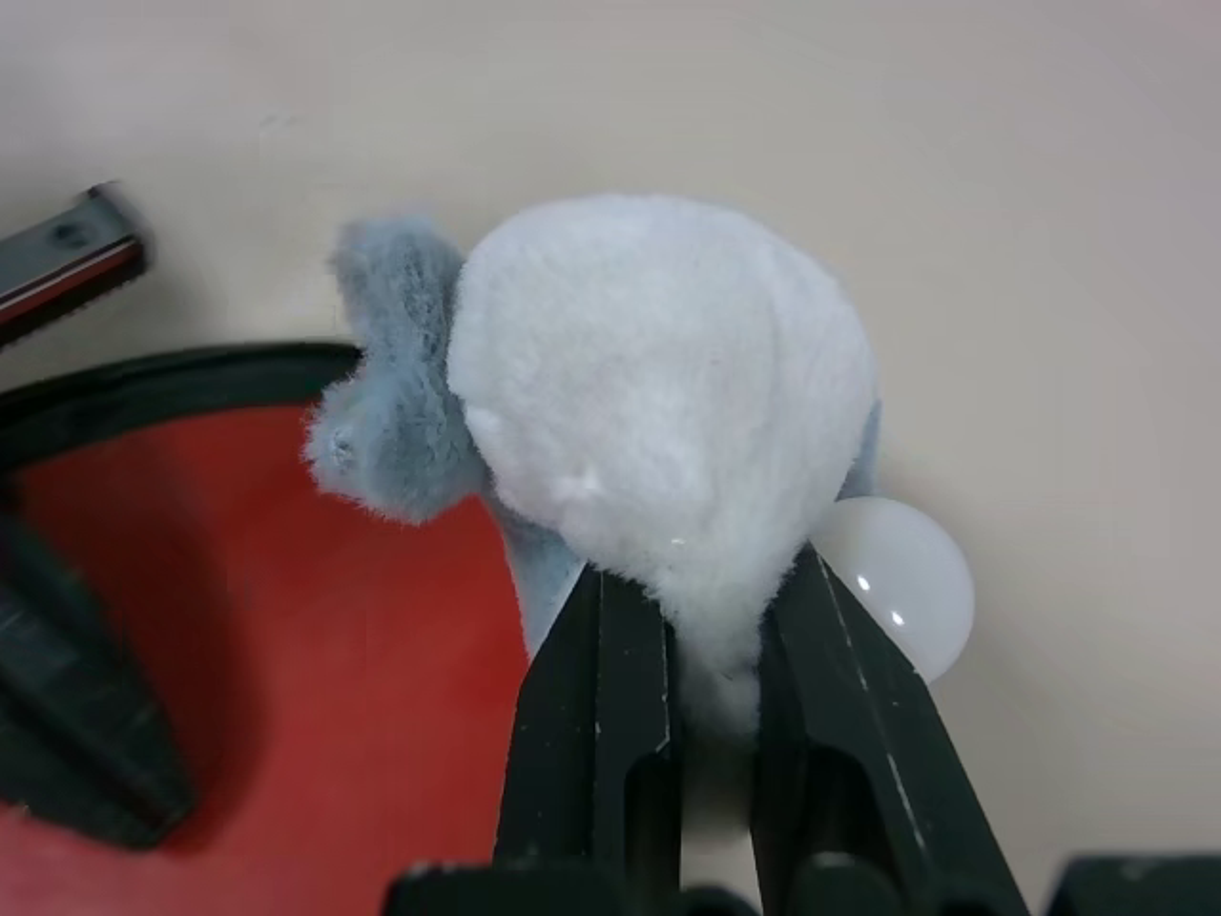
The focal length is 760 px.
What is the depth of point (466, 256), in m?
0.087
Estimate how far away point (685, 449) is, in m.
0.068
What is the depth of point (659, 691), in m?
0.062
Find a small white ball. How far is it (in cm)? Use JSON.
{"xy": [907, 582], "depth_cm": 9.7}
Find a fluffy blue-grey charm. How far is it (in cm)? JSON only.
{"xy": [630, 401], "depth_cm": 7.0}
